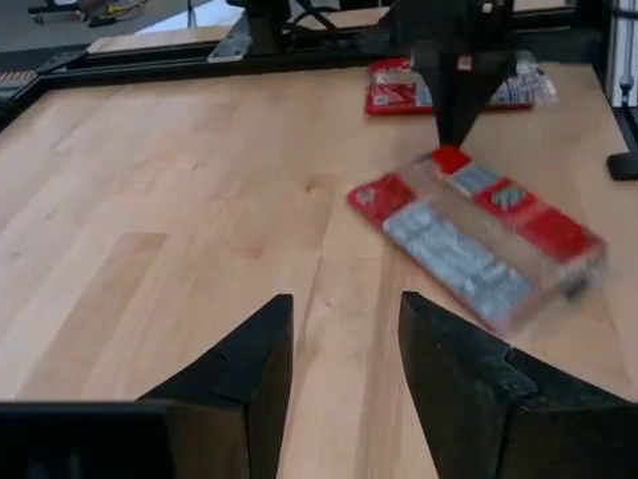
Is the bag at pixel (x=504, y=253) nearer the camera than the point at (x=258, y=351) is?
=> Nope
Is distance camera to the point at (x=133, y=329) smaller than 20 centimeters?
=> Nope
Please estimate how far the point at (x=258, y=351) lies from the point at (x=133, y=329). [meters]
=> ~0.276 meters
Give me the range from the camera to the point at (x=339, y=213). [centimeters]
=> ~36.4 centimeters
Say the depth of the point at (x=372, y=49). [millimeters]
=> ~525 millimeters
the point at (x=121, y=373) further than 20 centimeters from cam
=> Yep
